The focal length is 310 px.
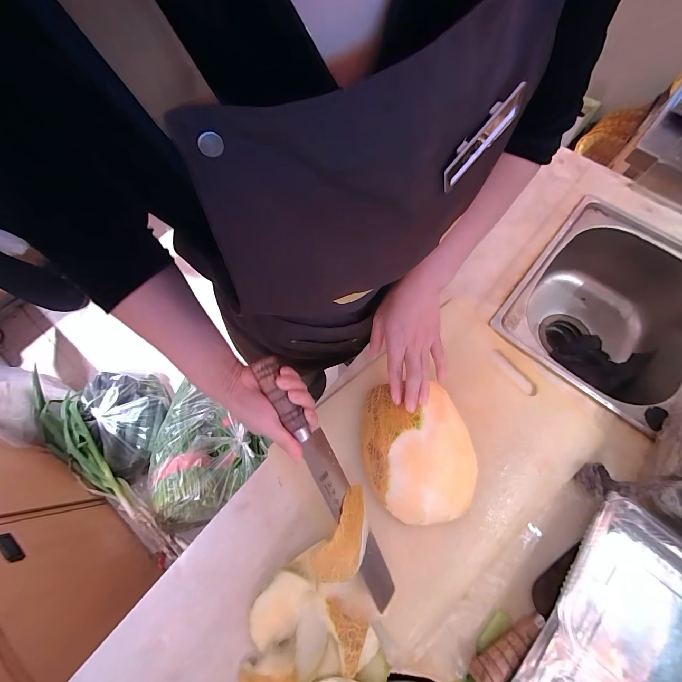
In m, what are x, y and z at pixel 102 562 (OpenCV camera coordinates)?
(-0.722, 0.671, 0.939)

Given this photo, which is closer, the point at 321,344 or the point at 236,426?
the point at 321,344

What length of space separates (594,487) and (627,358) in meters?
0.366

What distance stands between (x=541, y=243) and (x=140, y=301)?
64.3 centimetres

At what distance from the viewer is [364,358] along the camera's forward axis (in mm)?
489

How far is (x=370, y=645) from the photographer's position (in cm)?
36.2

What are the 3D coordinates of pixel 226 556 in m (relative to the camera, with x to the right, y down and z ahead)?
(-0.150, 0.283, 0.407)

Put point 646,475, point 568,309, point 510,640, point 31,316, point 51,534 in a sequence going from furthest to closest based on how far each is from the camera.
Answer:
1. point 31,316
2. point 51,534
3. point 568,309
4. point 646,475
5. point 510,640

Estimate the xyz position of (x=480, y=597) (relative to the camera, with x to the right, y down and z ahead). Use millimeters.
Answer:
(174, 321, 388)

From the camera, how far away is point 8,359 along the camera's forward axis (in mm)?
1353

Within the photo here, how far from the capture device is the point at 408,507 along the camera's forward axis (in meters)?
0.377

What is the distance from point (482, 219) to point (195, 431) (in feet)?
3.381

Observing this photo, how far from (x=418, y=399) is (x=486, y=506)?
0.582ft

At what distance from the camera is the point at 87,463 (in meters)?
1.059

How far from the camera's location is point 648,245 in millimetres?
595

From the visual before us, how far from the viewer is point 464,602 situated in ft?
1.277

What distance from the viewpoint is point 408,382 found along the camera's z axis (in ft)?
1.261

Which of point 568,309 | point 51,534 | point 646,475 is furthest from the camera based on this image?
point 51,534

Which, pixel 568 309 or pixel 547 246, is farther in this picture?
pixel 568 309

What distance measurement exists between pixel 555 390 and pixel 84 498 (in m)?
1.363

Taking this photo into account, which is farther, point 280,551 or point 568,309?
point 568,309

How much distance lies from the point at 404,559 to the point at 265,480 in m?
0.208

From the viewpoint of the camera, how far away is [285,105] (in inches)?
5.96
